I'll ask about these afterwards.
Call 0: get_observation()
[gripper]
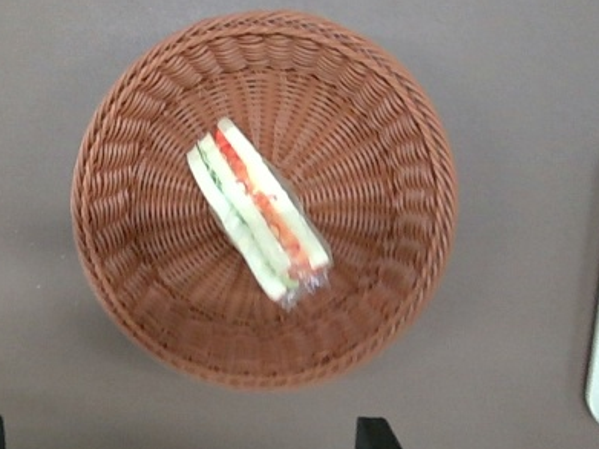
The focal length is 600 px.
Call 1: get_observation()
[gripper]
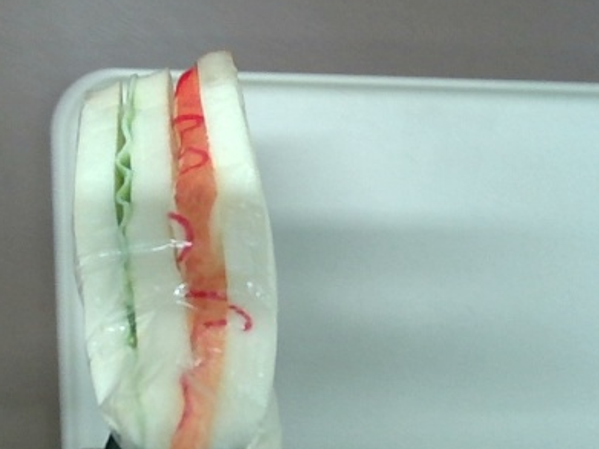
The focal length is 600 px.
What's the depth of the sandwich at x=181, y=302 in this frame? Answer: Roughly 13.1 cm from the viewpoint.
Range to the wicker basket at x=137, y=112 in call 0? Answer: 45.0 cm from the camera.
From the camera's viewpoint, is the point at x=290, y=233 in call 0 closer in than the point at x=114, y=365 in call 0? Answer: Yes
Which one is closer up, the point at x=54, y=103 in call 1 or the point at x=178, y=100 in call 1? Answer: The point at x=178, y=100 in call 1, by the look of it.
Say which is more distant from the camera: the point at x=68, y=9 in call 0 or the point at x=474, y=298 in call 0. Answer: The point at x=474, y=298 in call 0, it's more distant.
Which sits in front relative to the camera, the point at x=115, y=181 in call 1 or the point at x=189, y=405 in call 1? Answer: The point at x=189, y=405 in call 1, by the look of it.
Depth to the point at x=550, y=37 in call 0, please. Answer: 50.7 cm, roughly.
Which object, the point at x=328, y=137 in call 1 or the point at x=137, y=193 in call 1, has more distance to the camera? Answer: The point at x=328, y=137 in call 1.
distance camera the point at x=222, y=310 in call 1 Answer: Roughly 13.1 cm from the viewpoint.
